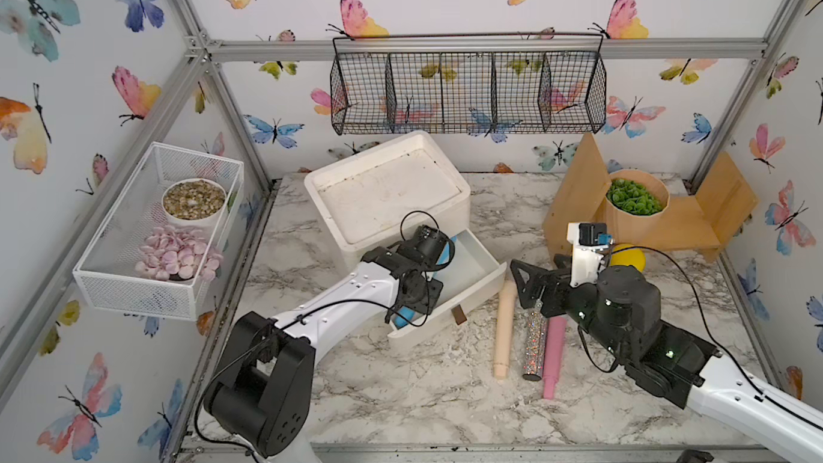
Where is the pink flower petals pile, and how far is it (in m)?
(170, 252), 0.637 m
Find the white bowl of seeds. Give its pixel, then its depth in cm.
(188, 201), 73.5 cm
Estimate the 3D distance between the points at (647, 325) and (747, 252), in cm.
71.2
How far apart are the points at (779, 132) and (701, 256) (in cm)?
31.0
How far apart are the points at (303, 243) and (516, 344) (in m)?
0.565
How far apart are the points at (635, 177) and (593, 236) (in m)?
0.419
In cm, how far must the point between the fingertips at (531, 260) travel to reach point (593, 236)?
14.2
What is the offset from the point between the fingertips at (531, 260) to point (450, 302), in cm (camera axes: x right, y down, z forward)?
-13.4, 8.4, 10.4
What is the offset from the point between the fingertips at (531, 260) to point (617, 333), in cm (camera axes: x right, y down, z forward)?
8.4, 8.2, -15.6
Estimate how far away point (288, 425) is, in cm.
47.1
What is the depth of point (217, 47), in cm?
93.8
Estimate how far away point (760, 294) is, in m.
1.016
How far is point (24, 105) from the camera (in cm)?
60.8
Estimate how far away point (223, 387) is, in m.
0.473
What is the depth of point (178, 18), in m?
0.878
